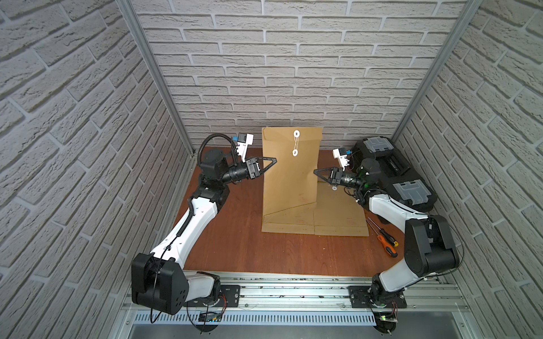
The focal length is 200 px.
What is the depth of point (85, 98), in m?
0.57
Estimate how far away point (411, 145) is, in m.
1.05
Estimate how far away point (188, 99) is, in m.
1.01
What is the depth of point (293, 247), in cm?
87.6
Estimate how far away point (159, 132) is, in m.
0.94
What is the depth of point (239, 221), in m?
0.95
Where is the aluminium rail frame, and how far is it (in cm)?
(259, 305), 74.2 cm
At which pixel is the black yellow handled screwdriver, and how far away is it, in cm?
(382, 231), 91.0 cm
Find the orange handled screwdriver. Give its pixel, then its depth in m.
(392, 253), 0.841 m
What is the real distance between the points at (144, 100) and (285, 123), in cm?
65.4
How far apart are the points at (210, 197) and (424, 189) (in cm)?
84.3
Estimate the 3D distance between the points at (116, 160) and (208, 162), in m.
0.38
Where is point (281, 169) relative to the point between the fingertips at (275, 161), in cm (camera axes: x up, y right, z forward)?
-2.8, 2.0, 0.5
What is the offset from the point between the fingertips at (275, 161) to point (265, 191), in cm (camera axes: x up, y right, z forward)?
-10.1, -3.6, 1.3
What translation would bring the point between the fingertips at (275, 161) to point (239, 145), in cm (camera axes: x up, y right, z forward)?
4.7, -11.2, -3.3
